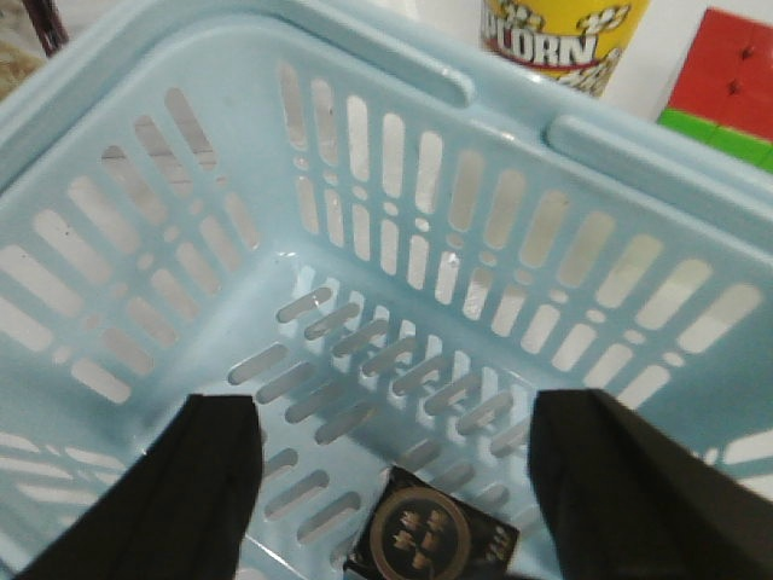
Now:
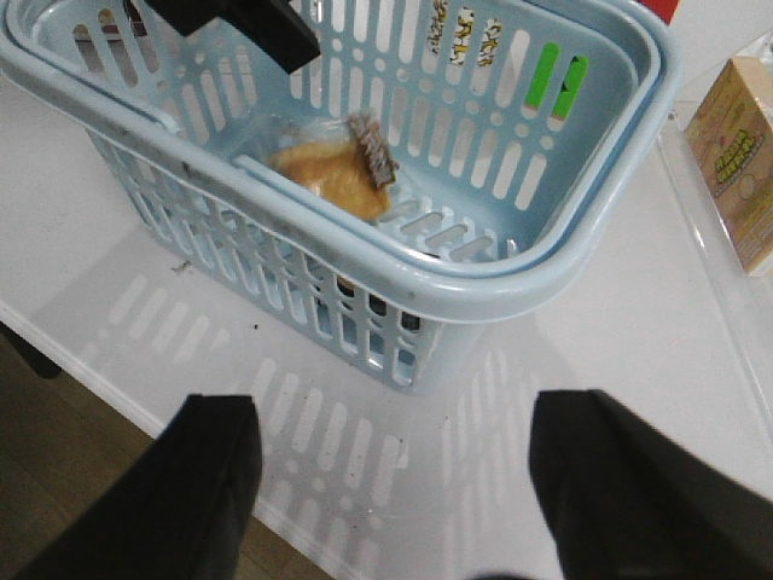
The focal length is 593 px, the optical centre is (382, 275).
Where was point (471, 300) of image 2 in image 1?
out of view
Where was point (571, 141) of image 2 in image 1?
[718, 376]
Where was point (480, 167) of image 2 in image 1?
[564, 345]
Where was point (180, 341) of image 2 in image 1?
out of view
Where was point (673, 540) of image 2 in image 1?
on the gripper
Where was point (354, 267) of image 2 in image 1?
out of view
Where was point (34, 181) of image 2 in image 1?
out of view
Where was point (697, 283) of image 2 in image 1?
out of view
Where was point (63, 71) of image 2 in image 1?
out of view
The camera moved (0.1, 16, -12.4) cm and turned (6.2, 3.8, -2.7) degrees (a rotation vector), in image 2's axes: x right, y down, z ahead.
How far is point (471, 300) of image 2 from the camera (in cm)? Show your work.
Match in image 1: out of view, so can't triangulate
Depth by eye ≈ 21.9 cm
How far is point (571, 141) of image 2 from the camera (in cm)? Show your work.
Match in image 1: (718, 376)
Lens distortion: small
Without the rotation = (718, 376) rotated by (-6.2, -3.8, 2.7) degrees = (669, 454)
Disparity in y = 454 − 141 = 313 px
Pixels from centre = 454 − 275 = 179 px
Depth = (focal length × move down − pixels from centre × move ahead) / disparity = (593 × 16 − 179 × (-12.4)) / 313 = (9488 − (-2219.6)) / 313 = 11707.6 / 313 = 37.4 cm
